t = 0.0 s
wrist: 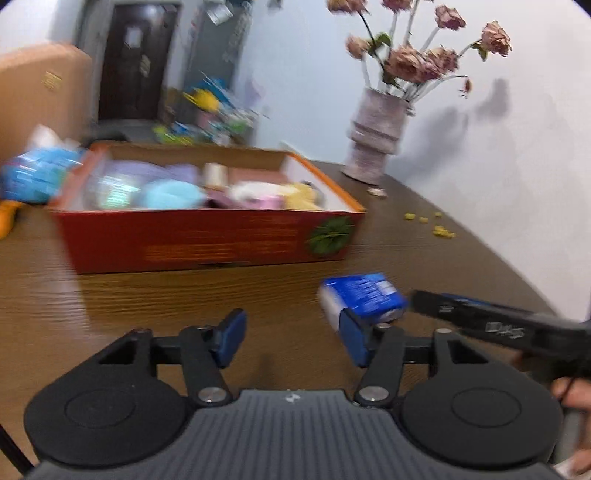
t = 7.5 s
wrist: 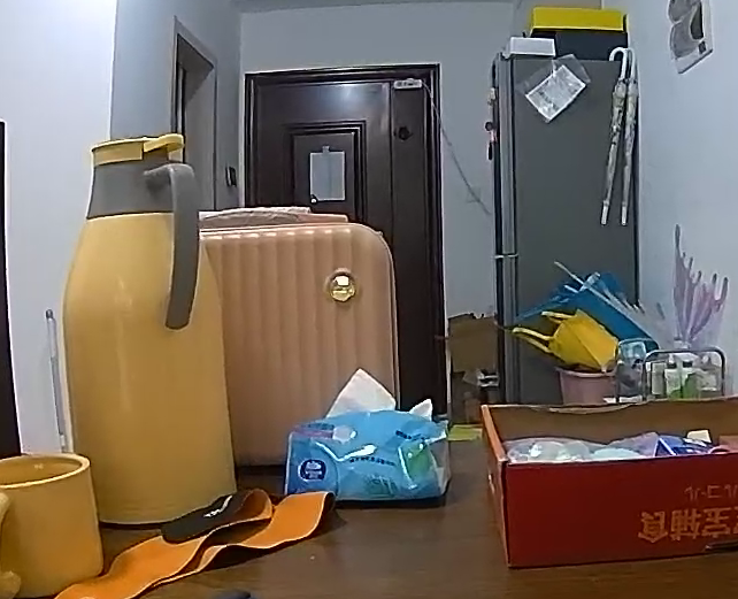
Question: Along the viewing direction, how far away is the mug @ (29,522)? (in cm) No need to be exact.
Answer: 51 centimeters

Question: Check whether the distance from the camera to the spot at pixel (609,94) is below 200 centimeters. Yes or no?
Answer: no

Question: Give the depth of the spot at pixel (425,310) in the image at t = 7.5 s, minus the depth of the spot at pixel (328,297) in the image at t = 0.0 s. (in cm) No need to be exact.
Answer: 492 centimeters

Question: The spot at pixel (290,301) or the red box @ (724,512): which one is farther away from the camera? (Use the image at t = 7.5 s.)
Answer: the spot at pixel (290,301)

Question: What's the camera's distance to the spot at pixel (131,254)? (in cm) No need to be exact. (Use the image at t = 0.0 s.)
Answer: 22 centimeters

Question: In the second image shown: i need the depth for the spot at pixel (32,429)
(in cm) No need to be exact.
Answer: 302 centimeters

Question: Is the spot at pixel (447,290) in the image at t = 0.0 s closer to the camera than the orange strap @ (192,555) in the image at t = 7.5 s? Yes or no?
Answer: yes

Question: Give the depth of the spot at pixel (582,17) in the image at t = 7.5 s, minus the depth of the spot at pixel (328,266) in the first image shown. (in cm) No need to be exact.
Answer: 312 centimeters

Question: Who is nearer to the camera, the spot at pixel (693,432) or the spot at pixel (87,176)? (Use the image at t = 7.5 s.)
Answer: the spot at pixel (693,432)

